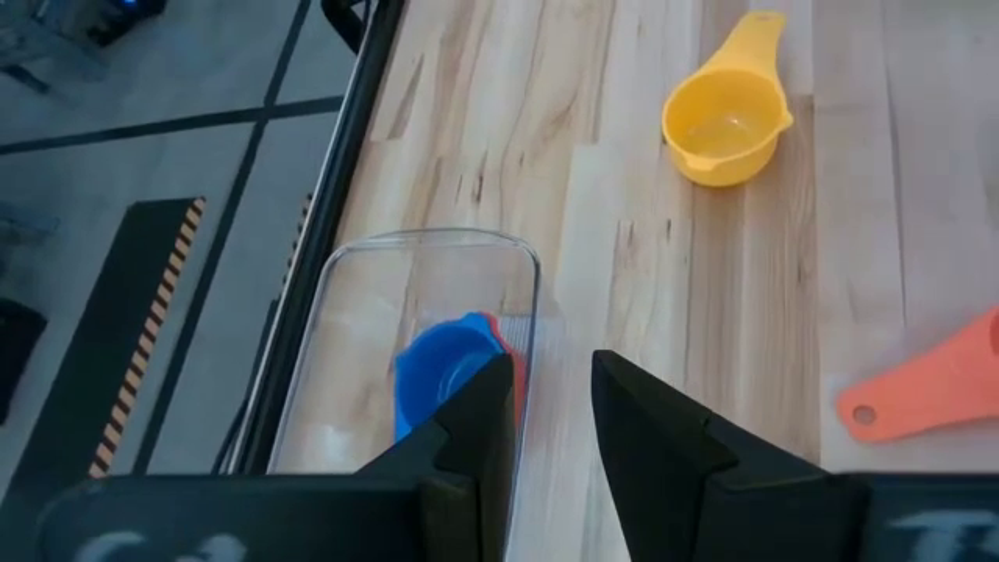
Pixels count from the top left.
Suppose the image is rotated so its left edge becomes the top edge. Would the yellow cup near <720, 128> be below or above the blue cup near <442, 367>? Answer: below
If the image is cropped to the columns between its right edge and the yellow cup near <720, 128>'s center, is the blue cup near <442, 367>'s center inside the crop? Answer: no
